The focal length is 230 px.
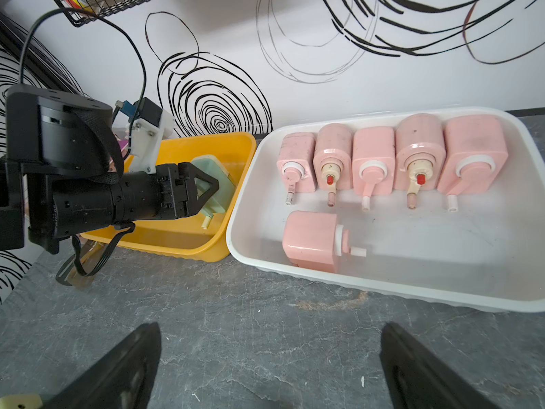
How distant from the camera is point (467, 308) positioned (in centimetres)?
25.7

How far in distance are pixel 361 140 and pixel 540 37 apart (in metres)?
0.277

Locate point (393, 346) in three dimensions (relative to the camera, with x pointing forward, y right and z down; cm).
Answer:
(8.8, 4.6, 5.0)

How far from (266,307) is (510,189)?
1.097 feet

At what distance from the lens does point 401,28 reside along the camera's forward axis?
1.179ft

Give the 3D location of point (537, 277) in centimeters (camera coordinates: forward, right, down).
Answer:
(22.5, 25.4, 6.5)

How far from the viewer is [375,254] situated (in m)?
0.315

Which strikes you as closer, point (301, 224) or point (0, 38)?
point (301, 224)

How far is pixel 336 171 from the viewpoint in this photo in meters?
0.325

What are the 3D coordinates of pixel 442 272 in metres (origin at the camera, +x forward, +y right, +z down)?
(0.279, 0.204, 0.076)

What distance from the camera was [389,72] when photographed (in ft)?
1.334

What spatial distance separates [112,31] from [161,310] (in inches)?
22.30

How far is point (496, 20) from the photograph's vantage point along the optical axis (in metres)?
0.322

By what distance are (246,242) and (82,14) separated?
343 millimetres

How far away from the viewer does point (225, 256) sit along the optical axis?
1.239 ft

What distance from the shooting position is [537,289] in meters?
0.215

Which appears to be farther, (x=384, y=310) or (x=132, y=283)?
(x=132, y=283)

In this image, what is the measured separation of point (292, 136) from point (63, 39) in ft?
2.112

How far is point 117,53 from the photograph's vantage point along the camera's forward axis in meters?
0.542

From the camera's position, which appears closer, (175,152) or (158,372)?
(158,372)

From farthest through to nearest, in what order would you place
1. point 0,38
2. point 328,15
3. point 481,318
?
point 0,38
point 328,15
point 481,318

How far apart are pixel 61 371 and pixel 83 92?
0.680m

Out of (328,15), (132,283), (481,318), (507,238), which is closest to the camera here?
(481,318)
